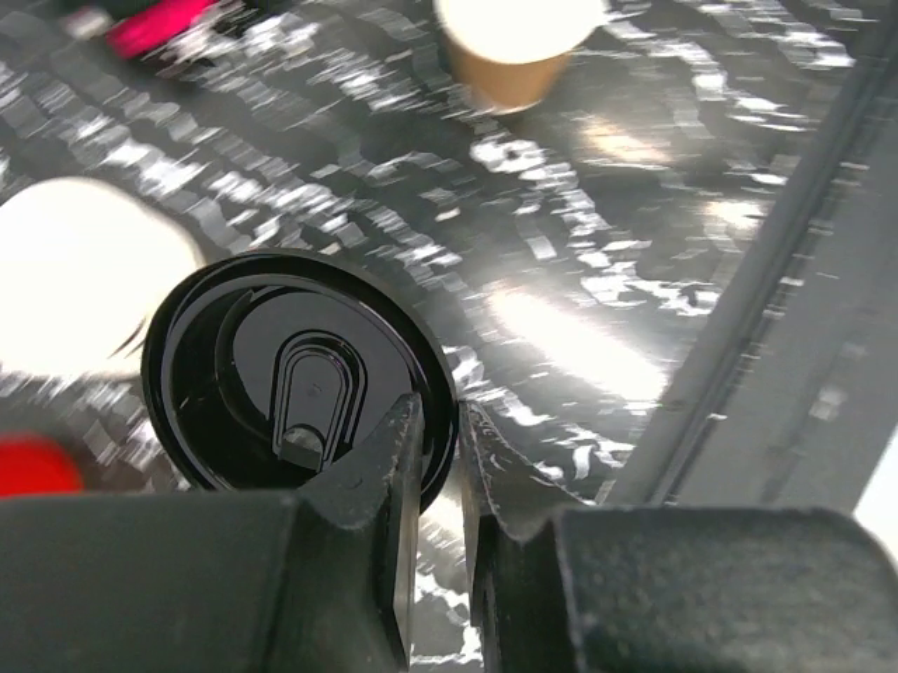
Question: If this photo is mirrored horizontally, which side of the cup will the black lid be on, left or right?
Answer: right

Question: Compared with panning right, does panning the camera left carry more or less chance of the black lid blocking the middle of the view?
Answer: more

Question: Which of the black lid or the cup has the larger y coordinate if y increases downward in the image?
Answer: the black lid

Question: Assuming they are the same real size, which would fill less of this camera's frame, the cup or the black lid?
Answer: the cup

